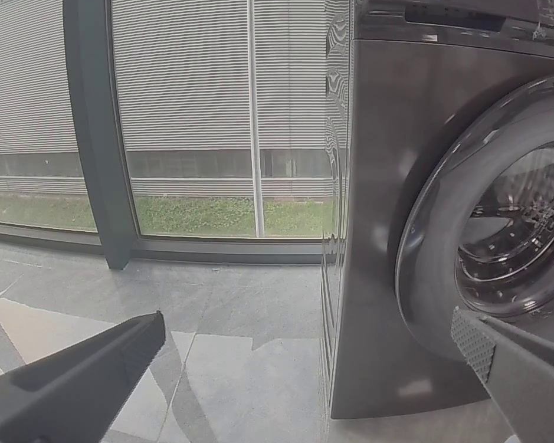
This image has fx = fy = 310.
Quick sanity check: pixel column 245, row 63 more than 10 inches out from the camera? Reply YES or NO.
YES

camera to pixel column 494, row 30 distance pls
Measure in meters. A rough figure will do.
0.24

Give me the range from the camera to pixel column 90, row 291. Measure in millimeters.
977

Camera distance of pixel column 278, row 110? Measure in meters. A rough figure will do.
0.92

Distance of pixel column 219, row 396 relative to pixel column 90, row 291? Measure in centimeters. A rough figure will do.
60

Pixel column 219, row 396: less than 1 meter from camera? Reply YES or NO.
YES

